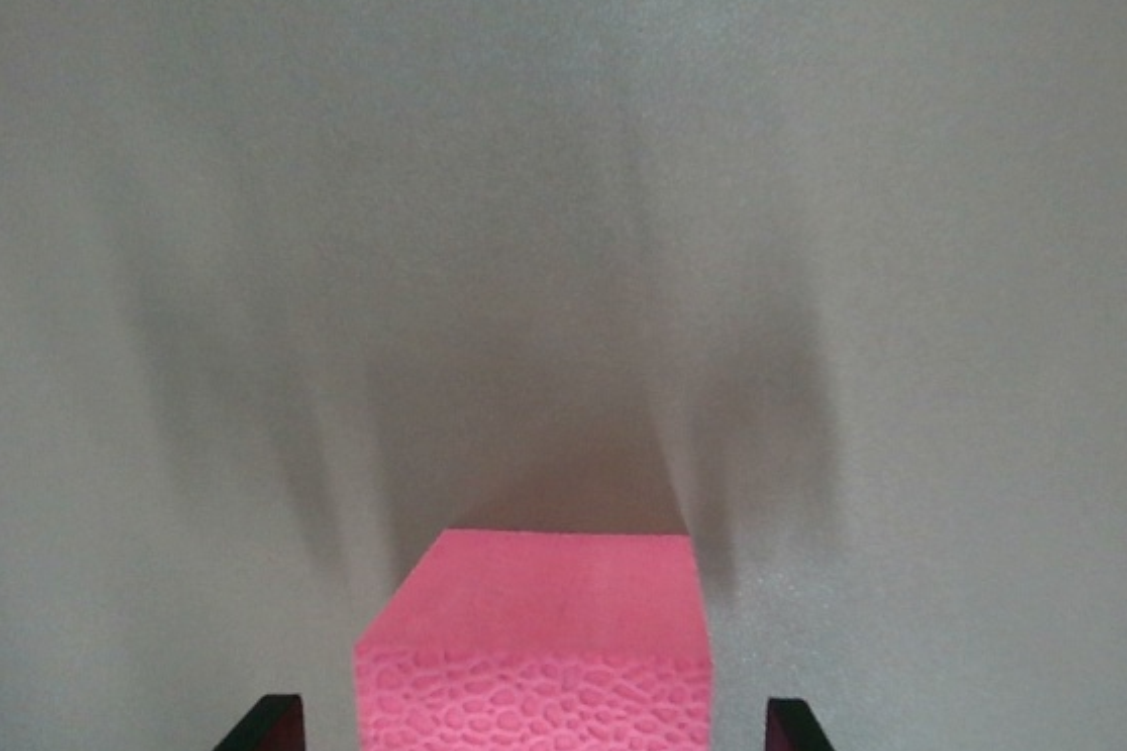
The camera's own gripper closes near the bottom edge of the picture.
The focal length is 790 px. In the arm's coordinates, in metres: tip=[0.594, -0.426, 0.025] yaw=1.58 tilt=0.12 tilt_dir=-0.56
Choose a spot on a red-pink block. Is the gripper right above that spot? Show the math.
Red-pink block: pixel (534, 669)
Where the gripper would land: (534, 742)
Offset right in the image ≈ 0.005 m
Offset up in the image ≈ 0.032 m
Image right, in the arm's axes = (cos(yaw), sin(yaw)) = (cos(1.58), sin(1.58)) = (-0.009, 1.000)
Image up, in the arm's axes = (-sin(yaw), cos(yaw)) = (-1.000, -0.009)
Move = offset right × image right + offset up × image up = 0.005 × (-0.009, 1.000) + 0.032 × (-1.000, -0.009) = (-0.032, 0.005) m
Target = tip + move = (0.594, -0.426) + (-0.032, 0.005) = (0.562, -0.421) m
Distance to move = √((-0.032)² + 0.005²) = 0.032 m
Lined up (within 0.02 m)? 0.032 ≥ 0.02, so no
